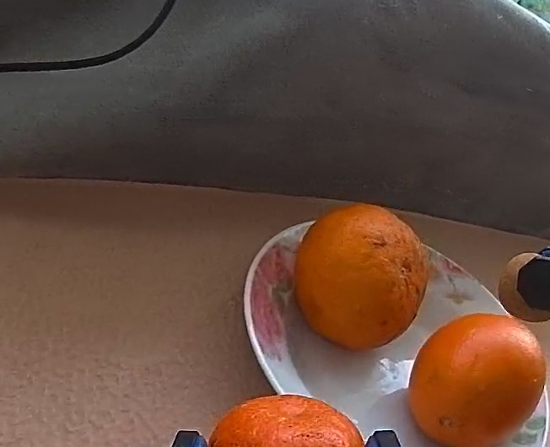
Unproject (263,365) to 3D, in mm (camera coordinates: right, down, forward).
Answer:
(-5, 57, 204)

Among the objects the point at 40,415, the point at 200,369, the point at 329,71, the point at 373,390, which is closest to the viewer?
the point at 40,415

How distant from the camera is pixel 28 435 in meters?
0.17

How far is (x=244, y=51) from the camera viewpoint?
9.86 inches

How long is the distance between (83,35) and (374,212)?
16.8 centimetres

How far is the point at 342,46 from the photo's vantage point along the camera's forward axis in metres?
0.27

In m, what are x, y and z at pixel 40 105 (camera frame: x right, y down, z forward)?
(-0.117, -0.063, 0.238)

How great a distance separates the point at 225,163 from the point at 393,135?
108 mm

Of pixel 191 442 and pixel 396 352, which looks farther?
pixel 396 352

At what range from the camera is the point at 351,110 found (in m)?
0.29

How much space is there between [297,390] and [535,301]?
0.10 m

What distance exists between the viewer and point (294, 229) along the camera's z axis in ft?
0.93

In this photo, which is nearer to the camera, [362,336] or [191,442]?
[191,442]

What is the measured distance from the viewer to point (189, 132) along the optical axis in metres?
0.27

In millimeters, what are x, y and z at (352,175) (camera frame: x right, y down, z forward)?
(50, -32, 337)

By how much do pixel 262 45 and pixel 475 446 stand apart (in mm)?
219

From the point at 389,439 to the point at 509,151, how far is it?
0.32m

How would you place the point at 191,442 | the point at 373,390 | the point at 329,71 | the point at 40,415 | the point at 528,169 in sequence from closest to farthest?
1. the point at 191,442
2. the point at 40,415
3. the point at 373,390
4. the point at 329,71
5. the point at 528,169

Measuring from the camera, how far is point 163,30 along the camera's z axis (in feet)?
0.79

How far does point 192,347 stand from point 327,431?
133 mm

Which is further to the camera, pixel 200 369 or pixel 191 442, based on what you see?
pixel 200 369

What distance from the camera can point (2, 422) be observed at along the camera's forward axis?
6.77 inches

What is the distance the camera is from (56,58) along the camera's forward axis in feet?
0.76
